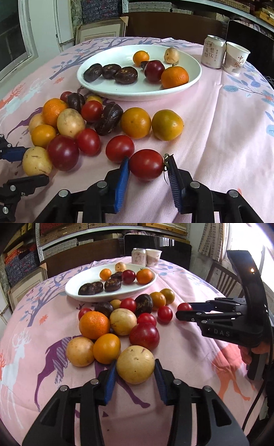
Which object lies further away from the lens, the spot at pixel [114, 81] or the spot at pixel [73, 187]? the spot at pixel [114, 81]
Could you check which is nearer to the camera, the red tomato at [146, 164] or the spot at pixel [125, 121]? the red tomato at [146, 164]
Is the spot at pixel [125, 212] less than 200 millimetres from the camera? (Y/N) Y
From this vantage point, how far off is the spot at pixel [60, 149] in millimeters? ~122 millimetres
What's the z-distance of the spot at pixel [196, 88] from the camera in millimeters? ~237 millimetres
Based on this photo, what's the distance between the red tomato at [146, 164] and the spot at pixel [73, 187] in millimeters? ~90 millimetres
what depth is the spot at pixel [56, 84] at
(in millimeters) ~293 millimetres
